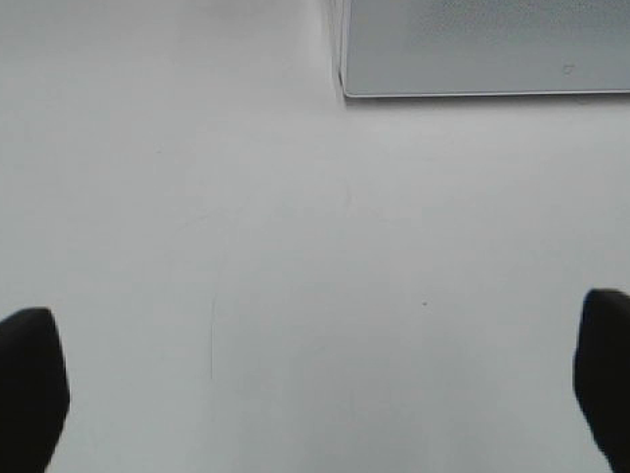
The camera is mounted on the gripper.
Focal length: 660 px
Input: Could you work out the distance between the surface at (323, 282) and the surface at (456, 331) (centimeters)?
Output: Somewhere around 8.9 centimeters.
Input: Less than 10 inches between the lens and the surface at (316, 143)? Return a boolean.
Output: false
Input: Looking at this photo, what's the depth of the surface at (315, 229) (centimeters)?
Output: It's about 46.0 centimeters away.
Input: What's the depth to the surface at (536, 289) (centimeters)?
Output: The camera is 42.9 centimeters from the surface at (536, 289).
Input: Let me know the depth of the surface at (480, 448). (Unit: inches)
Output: 14.4 inches or so.
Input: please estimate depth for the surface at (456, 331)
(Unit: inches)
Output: The surface at (456, 331) sits about 16.2 inches away.
